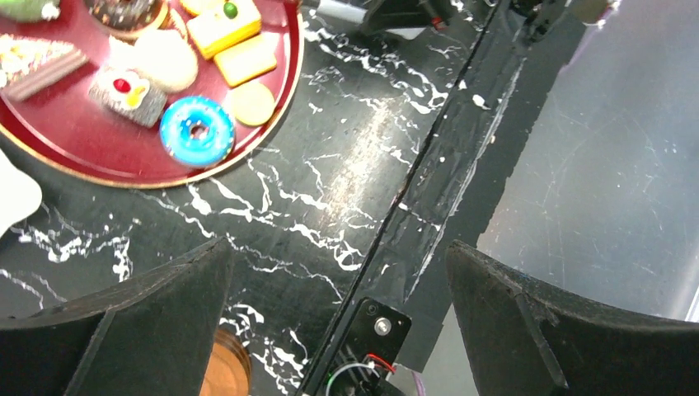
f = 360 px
**If only the right half of the picture were kept, would the blue donut be cropped out?
(A) yes (B) no**
A

**After a pan to centre the blue donut that stops halfway, on which side of centre does the blue donut remain, left or right?
(A) left (B) right**
A

